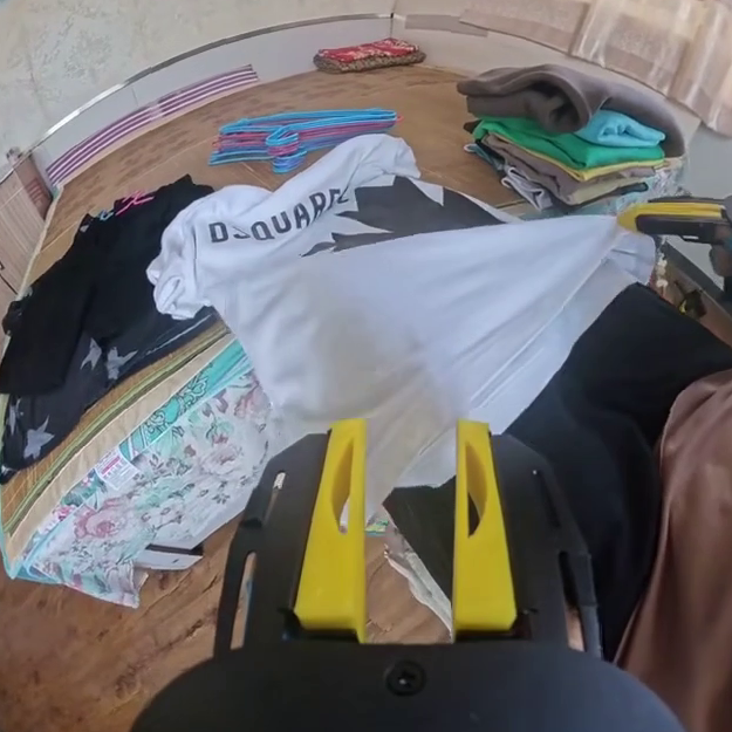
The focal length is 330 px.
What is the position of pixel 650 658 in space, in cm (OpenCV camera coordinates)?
(15.4, 16.0, 8.8)

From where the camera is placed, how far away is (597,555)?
142 millimetres

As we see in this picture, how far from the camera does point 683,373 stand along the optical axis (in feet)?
0.644

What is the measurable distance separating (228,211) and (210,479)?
410 mm

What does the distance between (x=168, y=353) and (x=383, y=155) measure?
45.7 centimetres

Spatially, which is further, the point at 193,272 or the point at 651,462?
the point at 193,272

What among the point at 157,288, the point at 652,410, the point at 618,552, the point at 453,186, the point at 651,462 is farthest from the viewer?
the point at 453,186

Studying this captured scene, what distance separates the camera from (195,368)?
38.3cm

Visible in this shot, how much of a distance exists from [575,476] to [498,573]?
0.541ft

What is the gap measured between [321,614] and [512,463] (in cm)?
6.7

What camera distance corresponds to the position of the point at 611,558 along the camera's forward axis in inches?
5.37

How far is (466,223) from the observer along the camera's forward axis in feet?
1.469

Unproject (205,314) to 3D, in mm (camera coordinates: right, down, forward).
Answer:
(-216, -73, 424)

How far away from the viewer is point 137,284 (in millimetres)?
477

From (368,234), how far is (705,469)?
465 millimetres

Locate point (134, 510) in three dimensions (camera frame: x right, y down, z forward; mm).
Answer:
(-353, 194, 400)

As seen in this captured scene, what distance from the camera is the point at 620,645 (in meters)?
0.106

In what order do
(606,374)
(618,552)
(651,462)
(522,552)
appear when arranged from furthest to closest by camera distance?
1. (606,374)
2. (651,462)
3. (618,552)
4. (522,552)

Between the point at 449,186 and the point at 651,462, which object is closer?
the point at 651,462

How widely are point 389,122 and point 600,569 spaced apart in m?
0.884

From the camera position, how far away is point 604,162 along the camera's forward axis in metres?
0.392

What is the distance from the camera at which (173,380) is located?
0.375 metres

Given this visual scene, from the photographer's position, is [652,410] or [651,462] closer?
[651,462]
